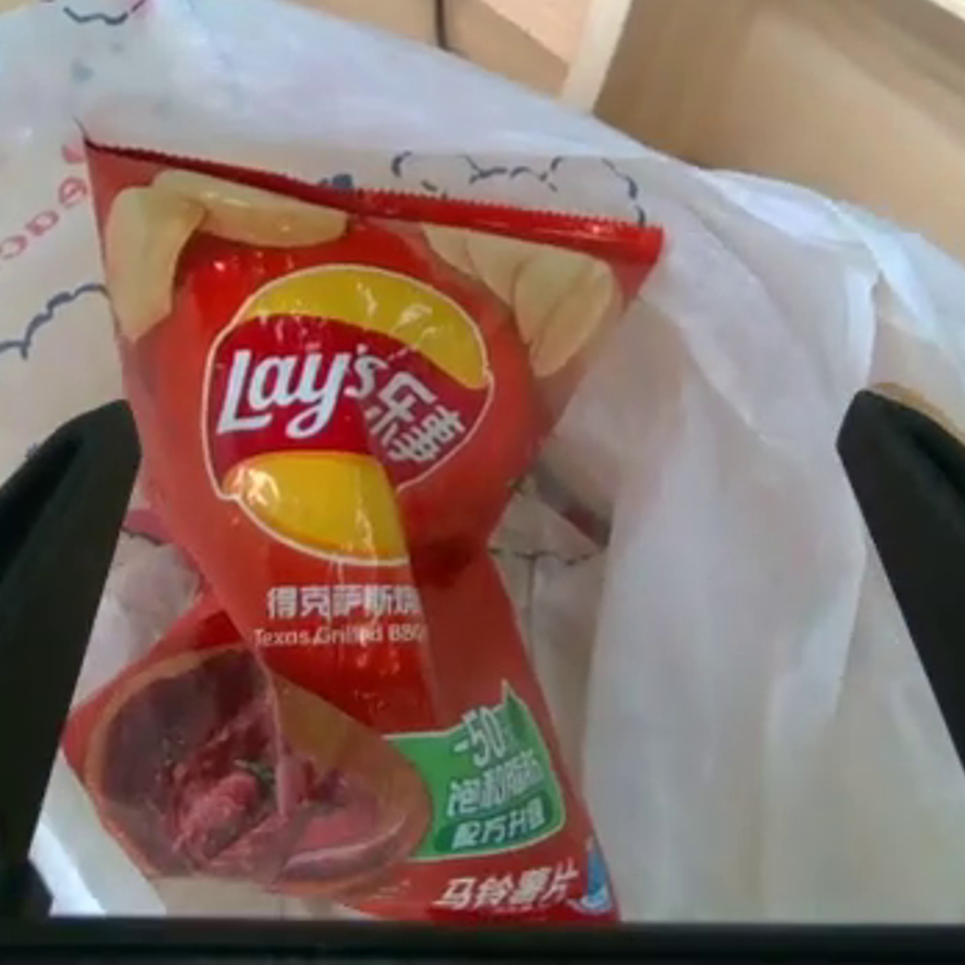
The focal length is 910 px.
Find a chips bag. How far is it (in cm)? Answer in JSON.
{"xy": [317, 755], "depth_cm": 17.2}
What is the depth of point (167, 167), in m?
0.21
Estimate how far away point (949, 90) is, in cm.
33.7
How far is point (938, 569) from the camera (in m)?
0.10
